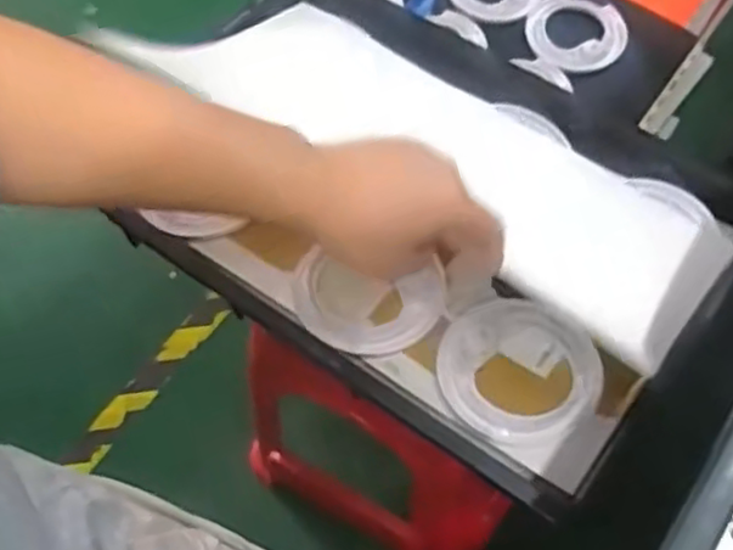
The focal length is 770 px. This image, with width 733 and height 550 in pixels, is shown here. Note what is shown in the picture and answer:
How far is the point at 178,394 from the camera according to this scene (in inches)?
46.29

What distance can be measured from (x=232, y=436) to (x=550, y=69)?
69.0 centimetres

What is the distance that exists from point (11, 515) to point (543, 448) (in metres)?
0.40

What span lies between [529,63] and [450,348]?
58.7 centimetres

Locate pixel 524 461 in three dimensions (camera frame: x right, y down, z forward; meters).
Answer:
(0.127, 0.153, 0.613)

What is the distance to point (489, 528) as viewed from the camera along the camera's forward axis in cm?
94.3

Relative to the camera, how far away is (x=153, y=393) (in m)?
1.18

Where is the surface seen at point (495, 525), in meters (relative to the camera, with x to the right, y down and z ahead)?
(0.161, 0.317, 0.943)

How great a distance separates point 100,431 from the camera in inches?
44.58

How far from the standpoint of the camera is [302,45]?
81.2 centimetres

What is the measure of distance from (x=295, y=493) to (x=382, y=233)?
0.64 m

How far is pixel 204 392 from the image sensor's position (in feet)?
3.85

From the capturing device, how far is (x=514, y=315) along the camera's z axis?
672 millimetres

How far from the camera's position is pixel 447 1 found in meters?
1.17

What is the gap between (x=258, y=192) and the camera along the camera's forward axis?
425 mm

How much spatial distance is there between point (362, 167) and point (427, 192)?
0.142 ft

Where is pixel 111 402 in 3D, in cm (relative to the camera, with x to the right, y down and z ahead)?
(-39.0, 19.8, 115.3)

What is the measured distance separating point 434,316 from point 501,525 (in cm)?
39.6
